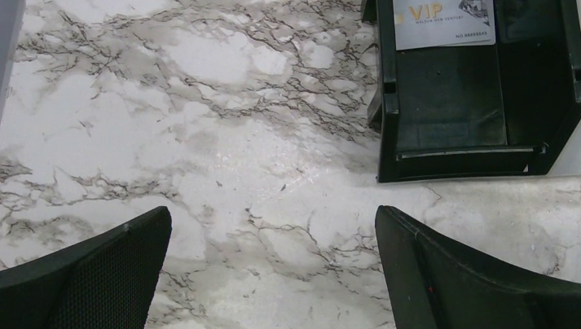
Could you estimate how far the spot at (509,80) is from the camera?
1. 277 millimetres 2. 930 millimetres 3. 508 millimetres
1. 277 millimetres

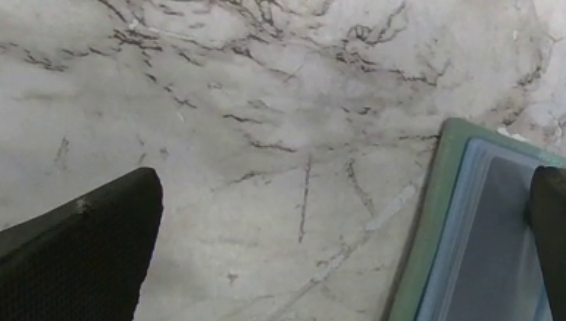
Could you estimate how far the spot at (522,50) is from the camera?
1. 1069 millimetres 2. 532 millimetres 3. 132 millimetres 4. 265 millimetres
4. 265 millimetres

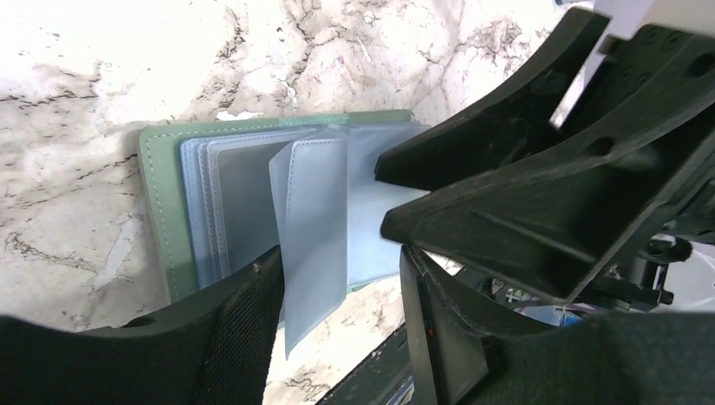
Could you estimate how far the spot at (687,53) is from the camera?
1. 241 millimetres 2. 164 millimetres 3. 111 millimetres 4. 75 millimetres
3. 111 millimetres

